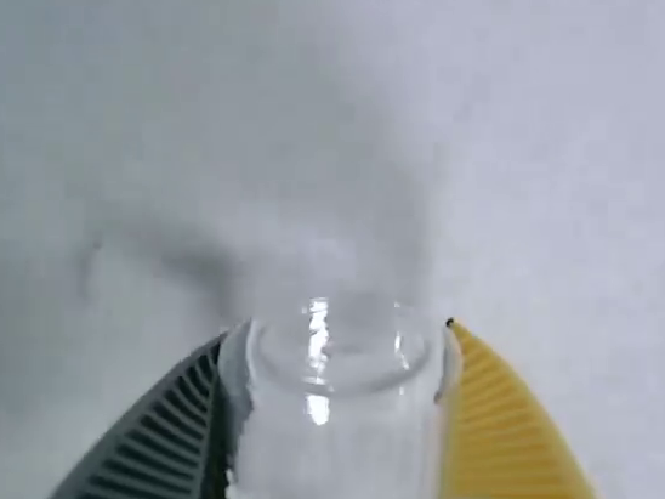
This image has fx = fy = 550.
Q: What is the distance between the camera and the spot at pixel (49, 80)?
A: 4 in.
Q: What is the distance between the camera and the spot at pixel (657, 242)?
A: 5 in.
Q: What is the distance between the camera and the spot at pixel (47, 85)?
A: 4 in.
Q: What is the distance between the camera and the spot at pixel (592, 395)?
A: 6 in.
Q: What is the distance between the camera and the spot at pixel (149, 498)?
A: 3 in.
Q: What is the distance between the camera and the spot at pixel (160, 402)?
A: 4 in.
